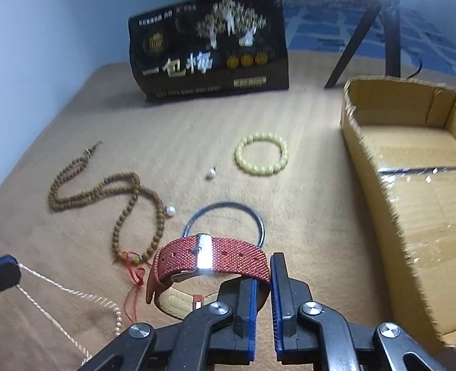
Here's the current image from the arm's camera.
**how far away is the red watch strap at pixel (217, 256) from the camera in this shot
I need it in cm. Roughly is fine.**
10 cm, roughly.

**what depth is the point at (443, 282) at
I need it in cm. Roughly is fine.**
Roughly 13 cm.

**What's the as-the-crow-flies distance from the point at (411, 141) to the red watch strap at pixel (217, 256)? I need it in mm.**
265 mm or so.

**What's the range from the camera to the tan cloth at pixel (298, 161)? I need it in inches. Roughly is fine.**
10 in.

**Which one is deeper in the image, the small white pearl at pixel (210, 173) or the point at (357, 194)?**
The farther one is the small white pearl at pixel (210, 173).

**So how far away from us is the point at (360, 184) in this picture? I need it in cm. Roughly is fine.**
Depth: 22 cm.

